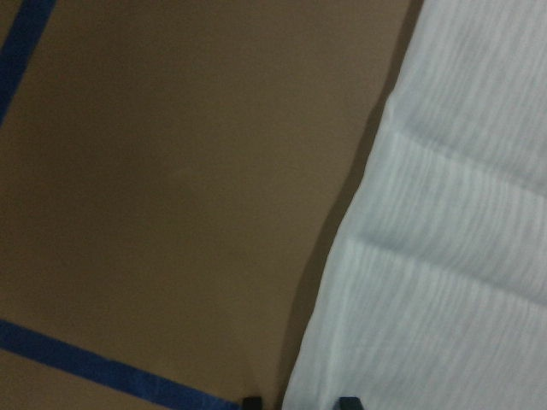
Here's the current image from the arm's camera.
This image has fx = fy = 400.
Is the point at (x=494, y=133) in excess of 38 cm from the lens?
No.
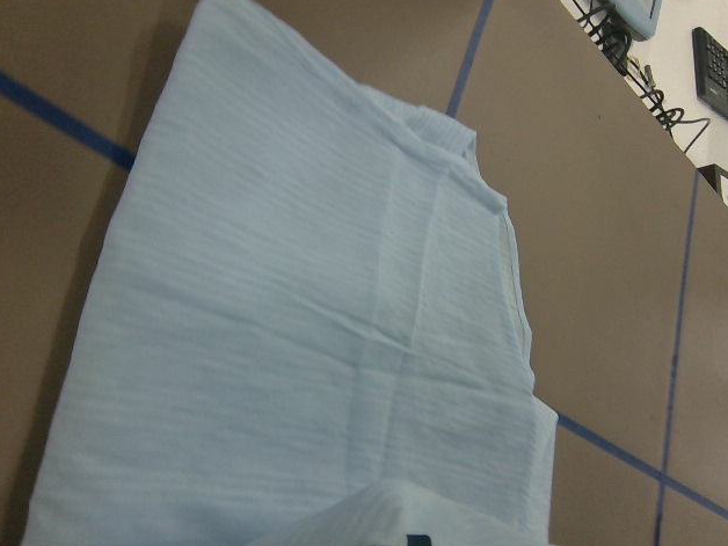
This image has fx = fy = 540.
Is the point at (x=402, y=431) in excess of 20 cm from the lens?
Yes.
